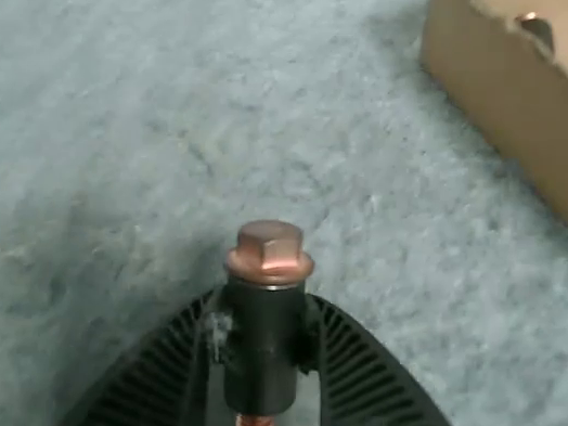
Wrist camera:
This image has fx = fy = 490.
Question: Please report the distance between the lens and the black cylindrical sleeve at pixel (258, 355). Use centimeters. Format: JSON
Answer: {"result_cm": 10.8}

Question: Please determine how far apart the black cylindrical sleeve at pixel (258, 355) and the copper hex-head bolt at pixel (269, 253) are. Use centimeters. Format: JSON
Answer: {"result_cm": 2.3}

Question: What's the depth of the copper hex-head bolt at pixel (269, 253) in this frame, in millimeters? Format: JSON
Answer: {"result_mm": 103}

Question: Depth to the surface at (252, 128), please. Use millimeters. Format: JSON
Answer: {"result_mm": 203}

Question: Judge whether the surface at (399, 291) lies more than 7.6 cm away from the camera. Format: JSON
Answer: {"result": true}

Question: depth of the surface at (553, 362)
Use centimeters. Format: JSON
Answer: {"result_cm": 14.4}

